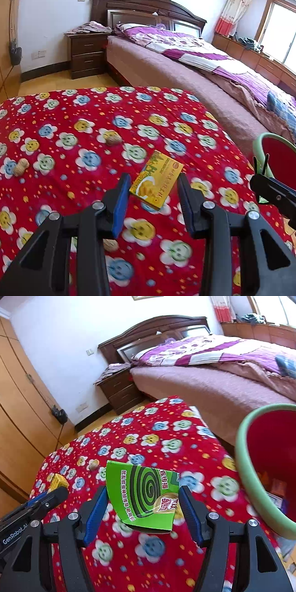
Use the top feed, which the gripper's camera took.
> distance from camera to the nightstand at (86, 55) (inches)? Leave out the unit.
53.0
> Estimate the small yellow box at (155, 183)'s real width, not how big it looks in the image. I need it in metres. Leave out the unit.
0.027
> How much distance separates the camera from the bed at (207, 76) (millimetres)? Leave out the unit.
916
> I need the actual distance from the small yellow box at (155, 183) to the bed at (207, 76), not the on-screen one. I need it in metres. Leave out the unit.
0.983
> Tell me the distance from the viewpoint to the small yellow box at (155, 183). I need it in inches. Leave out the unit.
4.3
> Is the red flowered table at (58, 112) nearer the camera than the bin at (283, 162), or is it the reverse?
red flowered table
